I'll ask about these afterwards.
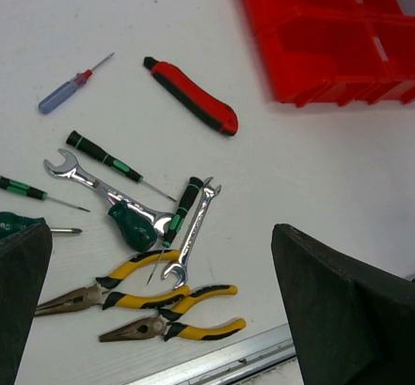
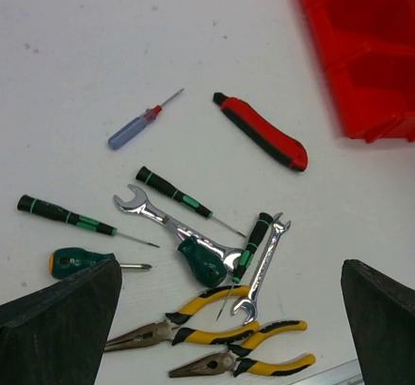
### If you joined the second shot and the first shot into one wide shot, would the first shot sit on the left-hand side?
no

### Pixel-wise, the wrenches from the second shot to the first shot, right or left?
left

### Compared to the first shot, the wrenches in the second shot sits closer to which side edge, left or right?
right

